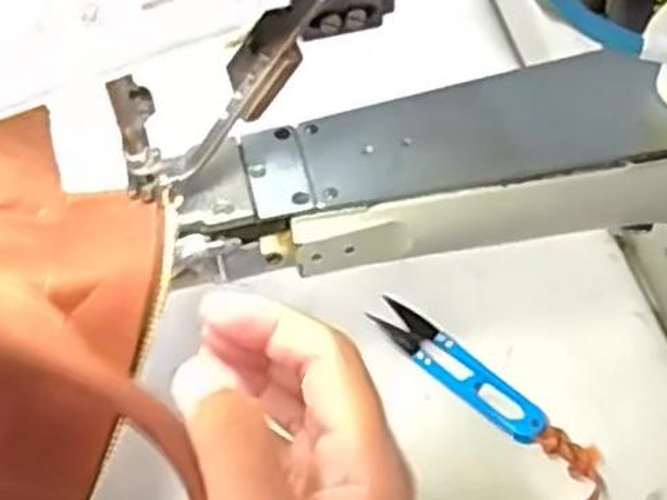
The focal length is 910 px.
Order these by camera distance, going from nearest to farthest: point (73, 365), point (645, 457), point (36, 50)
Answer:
point (36, 50)
point (73, 365)
point (645, 457)

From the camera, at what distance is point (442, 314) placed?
45.6 cm

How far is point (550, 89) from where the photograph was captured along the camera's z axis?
1.196ft

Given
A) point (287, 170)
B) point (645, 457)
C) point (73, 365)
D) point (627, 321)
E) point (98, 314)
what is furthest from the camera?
point (627, 321)

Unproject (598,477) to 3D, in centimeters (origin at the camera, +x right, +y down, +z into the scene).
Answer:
(11.6, 10.0, 39.7)

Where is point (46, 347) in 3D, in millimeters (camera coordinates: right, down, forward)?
(-84, 28, 267)

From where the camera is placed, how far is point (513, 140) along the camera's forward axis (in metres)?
0.353

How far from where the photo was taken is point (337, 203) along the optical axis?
1.085ft

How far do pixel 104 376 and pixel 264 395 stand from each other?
0.246 ft

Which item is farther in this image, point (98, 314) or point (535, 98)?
point (535, 98)

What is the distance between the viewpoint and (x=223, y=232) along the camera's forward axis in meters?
0.327

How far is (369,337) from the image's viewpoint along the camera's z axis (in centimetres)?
44.8

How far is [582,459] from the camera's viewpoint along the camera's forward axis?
39.8cm

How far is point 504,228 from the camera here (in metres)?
0.353

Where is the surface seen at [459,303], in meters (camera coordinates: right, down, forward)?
(0.064, 0.027, 0.459)

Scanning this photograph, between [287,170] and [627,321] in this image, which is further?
[627,321]

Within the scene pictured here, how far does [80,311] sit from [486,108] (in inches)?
6.77

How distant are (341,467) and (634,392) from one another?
20.4 centimetres

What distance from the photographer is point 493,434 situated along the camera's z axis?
1.363ft

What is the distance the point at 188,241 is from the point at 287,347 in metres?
0.061

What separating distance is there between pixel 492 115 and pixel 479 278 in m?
0.131

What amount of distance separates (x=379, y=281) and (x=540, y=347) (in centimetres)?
8.8

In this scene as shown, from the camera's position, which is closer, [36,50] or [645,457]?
[36,50]
